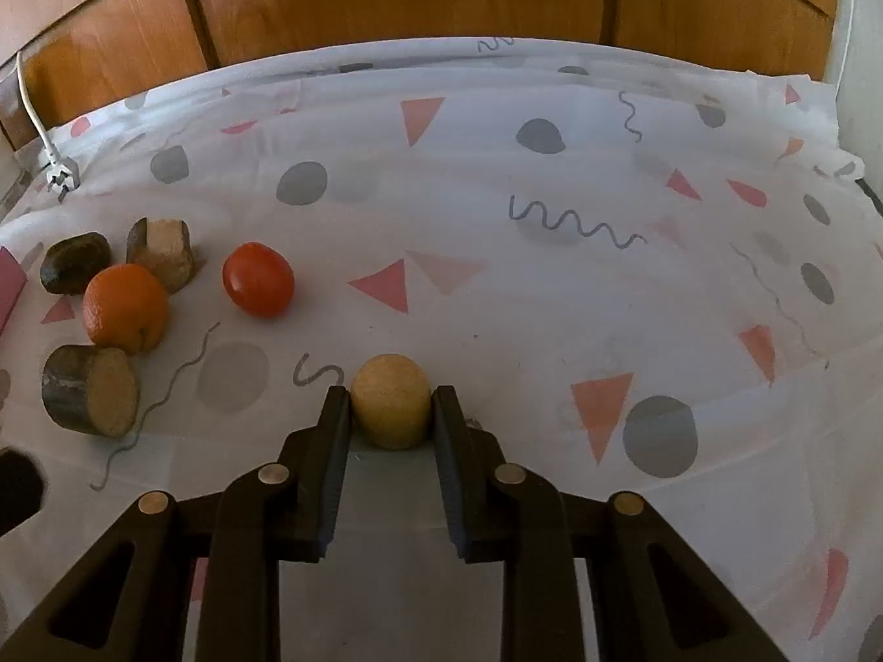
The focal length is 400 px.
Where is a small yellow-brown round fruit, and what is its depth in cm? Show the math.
Location: (389, 387)
Edge pixels: (389, 354), (392, 449)
Apparent size = sqrt((392 - 389)^2 + (449 - 354)^2) = 95 px
Real size ≈ 2.8 cm
Depth = focal length * real size / apparent size = 400 * 2.8 / 95 = 11.8 cm
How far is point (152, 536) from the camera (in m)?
0.054
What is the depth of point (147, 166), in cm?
22.6
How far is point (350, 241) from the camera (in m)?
0.178
